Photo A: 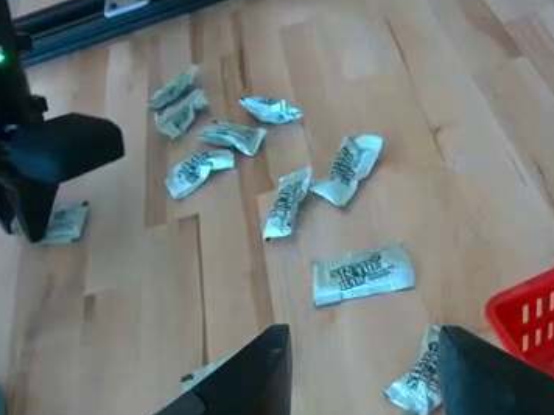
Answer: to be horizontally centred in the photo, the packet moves left.
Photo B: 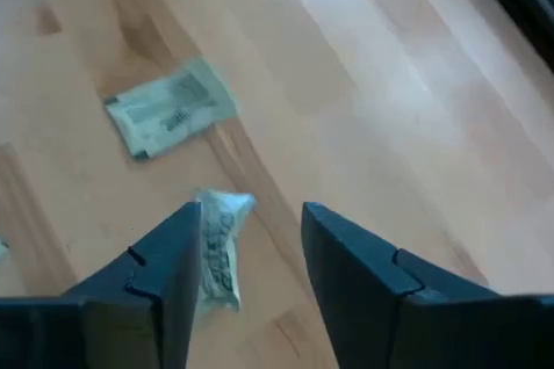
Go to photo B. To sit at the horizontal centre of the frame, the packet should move right.
